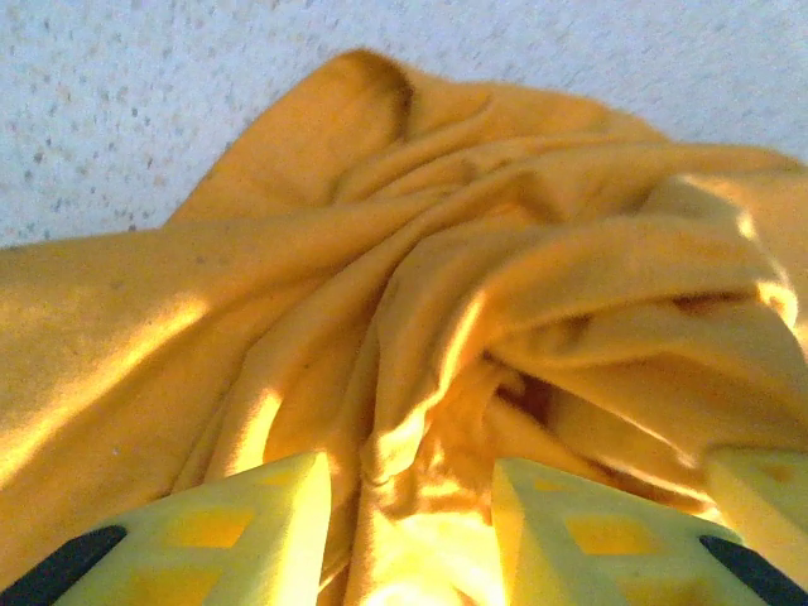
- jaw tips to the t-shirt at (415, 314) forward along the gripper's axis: 56mm
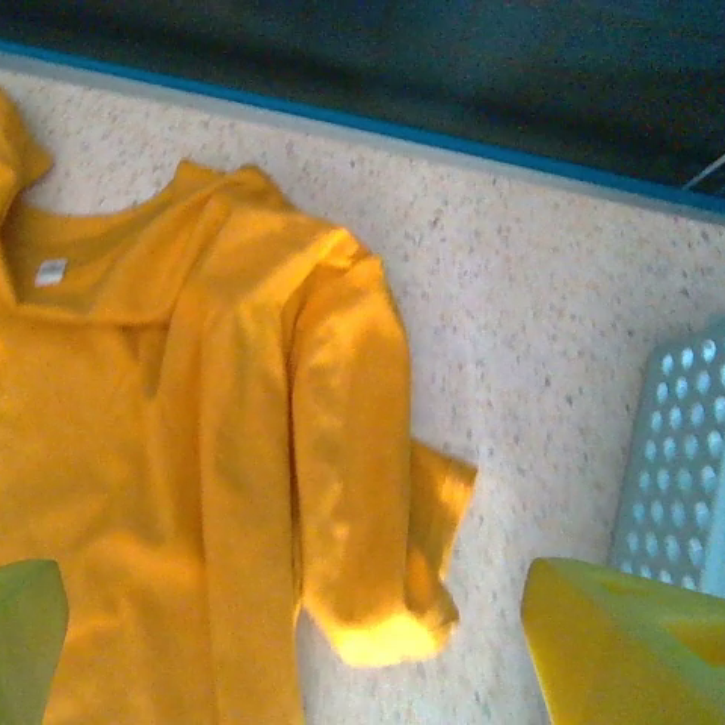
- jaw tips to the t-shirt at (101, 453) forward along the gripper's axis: 175mm
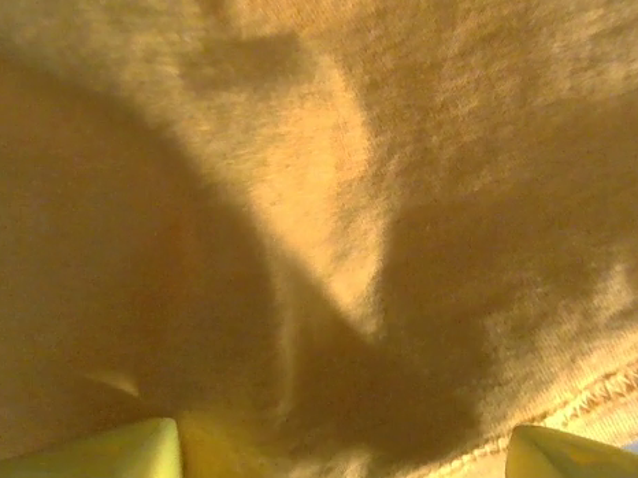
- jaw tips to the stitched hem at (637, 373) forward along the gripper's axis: 10mm
